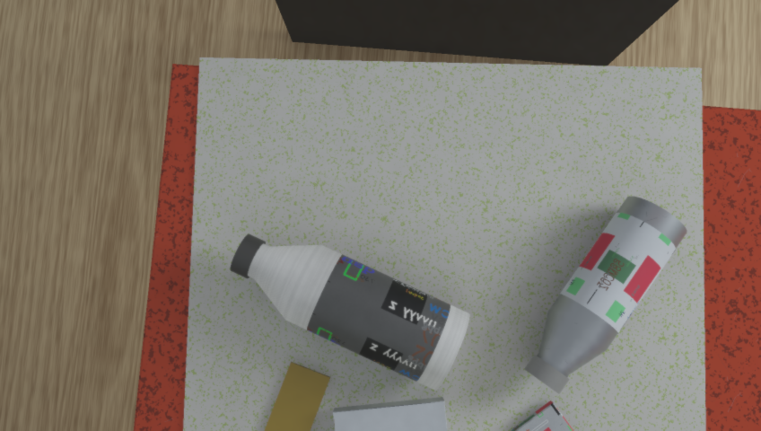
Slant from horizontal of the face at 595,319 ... 1 deg
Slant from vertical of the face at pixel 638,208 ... 43 deg
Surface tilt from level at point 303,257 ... 47 deg
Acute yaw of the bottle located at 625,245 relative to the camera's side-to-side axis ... 54 deg
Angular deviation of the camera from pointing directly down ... 4 deg
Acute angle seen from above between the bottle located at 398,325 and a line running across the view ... 25 deg
